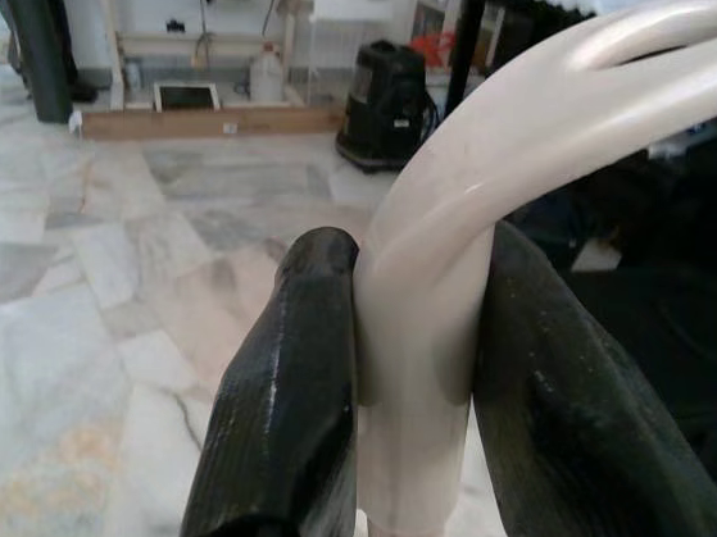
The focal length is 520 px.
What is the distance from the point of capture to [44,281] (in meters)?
1.171

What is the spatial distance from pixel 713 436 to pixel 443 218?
1.000m

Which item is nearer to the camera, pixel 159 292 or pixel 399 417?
pixel 399 417

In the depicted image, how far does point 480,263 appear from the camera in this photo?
0.226ft

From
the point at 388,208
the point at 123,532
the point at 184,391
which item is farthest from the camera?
the point at 184,391

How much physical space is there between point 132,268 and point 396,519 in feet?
4.192

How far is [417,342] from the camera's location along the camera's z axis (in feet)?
0.239

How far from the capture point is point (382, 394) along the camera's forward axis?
82 millimetres

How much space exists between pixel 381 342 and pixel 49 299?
49.74 inches

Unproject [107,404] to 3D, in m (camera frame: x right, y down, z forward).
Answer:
(-0.461, 0.249, 0.937)

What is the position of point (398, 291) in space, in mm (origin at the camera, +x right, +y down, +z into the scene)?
(5, 3, 68)

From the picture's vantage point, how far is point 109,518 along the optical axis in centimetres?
79.0

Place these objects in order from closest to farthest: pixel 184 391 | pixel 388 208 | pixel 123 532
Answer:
pixel 388 208 < pixel 123 532 < pixel 184 391

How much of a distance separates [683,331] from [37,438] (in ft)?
3.784

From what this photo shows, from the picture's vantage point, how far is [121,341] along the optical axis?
106.0cm

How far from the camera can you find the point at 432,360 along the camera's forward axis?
75 mm

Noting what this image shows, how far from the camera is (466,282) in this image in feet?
0.223

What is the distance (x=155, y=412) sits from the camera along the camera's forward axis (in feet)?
3.081

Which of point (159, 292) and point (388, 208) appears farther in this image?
point (159, 292)

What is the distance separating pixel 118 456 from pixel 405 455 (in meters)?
0.920

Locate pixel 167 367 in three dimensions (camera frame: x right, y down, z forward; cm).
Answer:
(-38.2, 19.6, 102.3)

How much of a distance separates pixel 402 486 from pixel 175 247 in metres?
1.335
